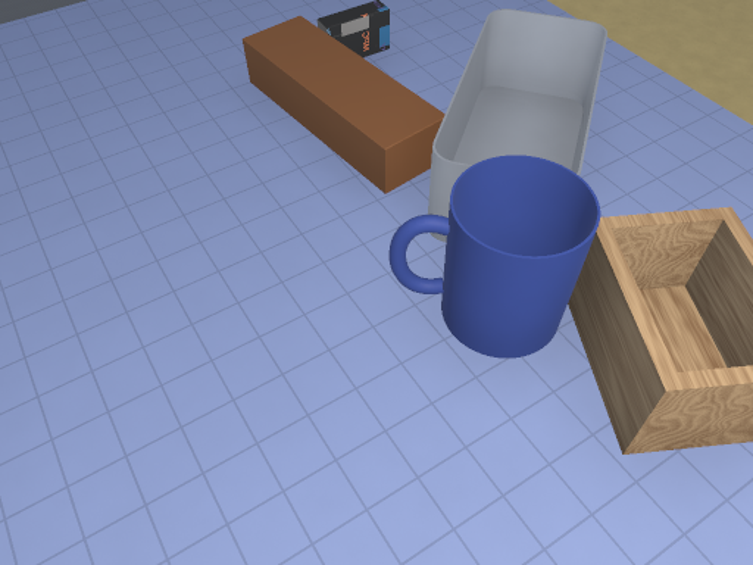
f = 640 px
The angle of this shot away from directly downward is 39°.
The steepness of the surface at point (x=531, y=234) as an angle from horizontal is 89°.
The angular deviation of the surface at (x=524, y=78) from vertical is 0°.
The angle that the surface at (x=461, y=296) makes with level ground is 89°.
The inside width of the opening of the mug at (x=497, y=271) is 7.5 centimeters.
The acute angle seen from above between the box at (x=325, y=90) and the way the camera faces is 38°.
